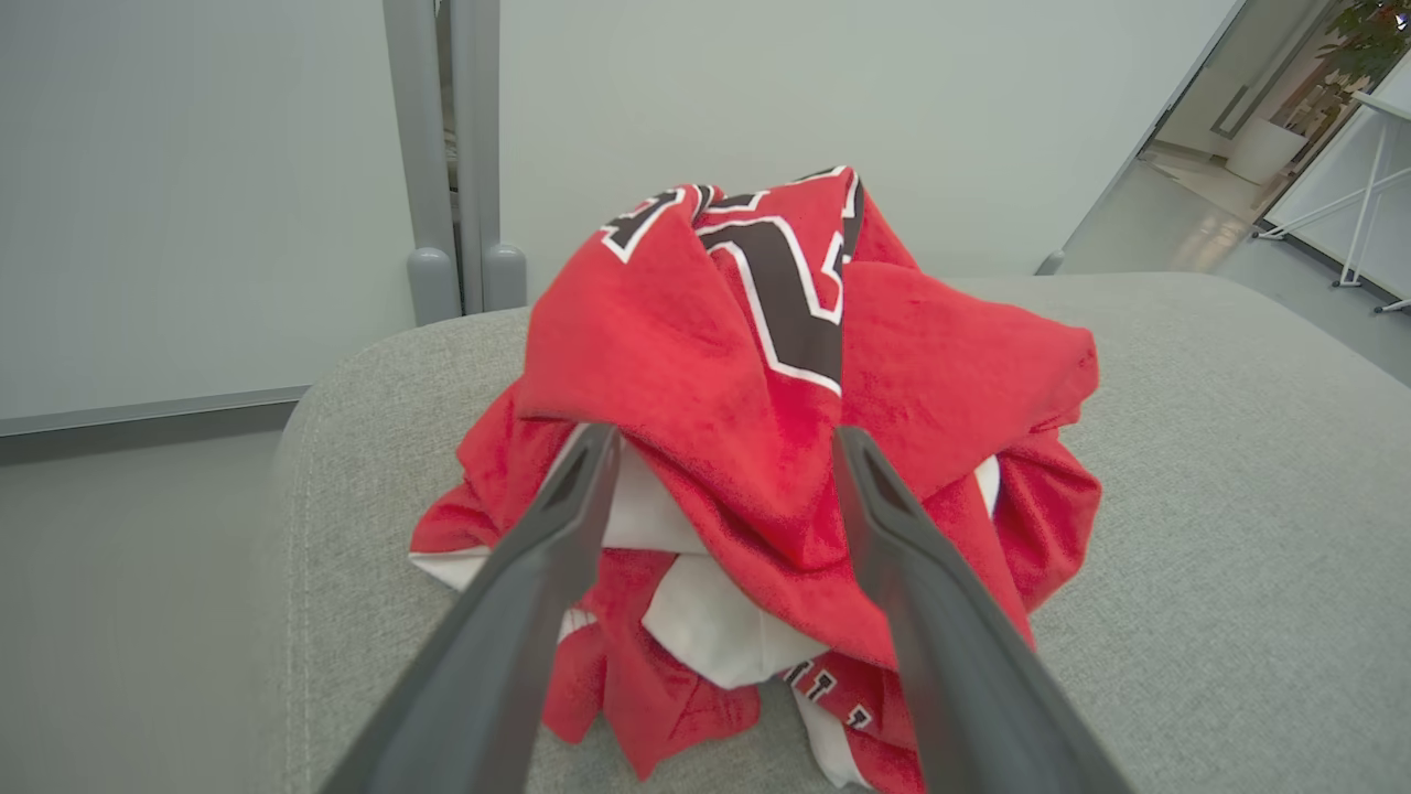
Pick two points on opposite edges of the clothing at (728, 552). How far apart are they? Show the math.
Physical size ≈ 15.6 cm
Endpoints: (610, 723), (921, 273)
Size in pixels = sqrt((921 - 610)^2 + (723 - 273)^2) = 547 px
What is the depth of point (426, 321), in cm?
55.6
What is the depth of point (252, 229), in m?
0.443
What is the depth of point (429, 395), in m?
0.254
